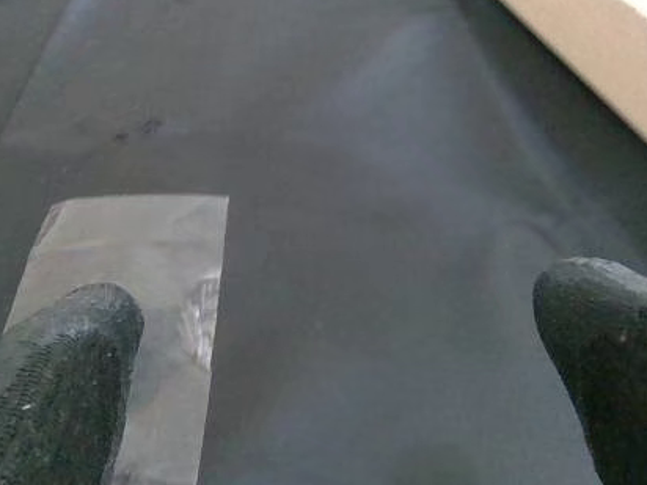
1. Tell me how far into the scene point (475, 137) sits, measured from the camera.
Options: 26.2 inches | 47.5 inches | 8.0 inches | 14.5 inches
8.0 inches
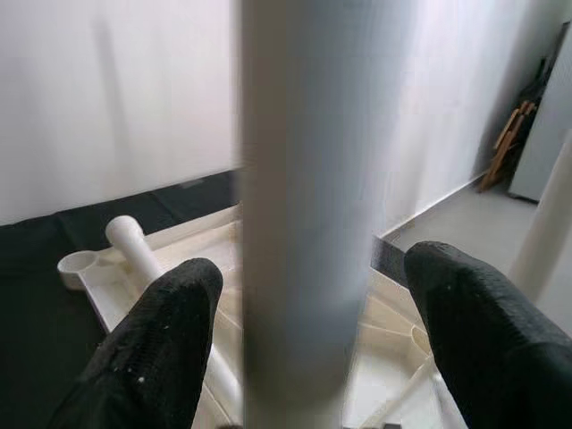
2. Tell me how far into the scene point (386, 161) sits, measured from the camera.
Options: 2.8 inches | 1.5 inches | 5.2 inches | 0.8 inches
2.8 inches
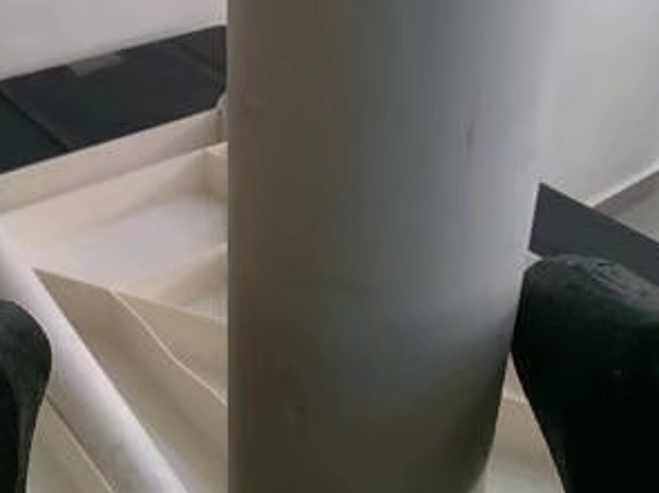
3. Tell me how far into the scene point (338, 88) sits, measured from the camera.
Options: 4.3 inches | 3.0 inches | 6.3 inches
3.0 inches
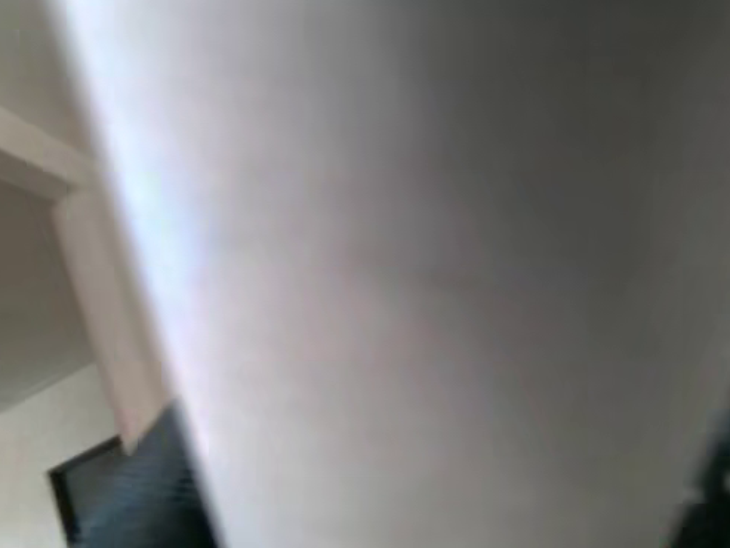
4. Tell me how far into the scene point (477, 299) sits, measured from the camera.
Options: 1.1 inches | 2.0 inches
2.0 inches
